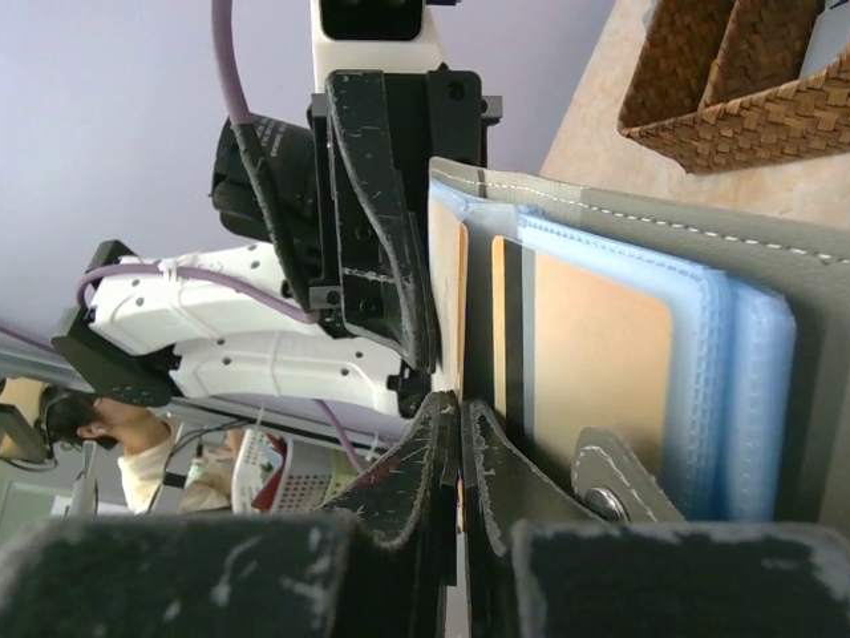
Q1. Looking down from my wrist, is the wicker basket located at (721, 109) off to my left? Return a boolean.
A1. false

Q2. Along the gripper's pointing direction, would the wicker basket located at (721, 109) lie beyond a 30 centimetres advance? Return a boolean.
A2. false

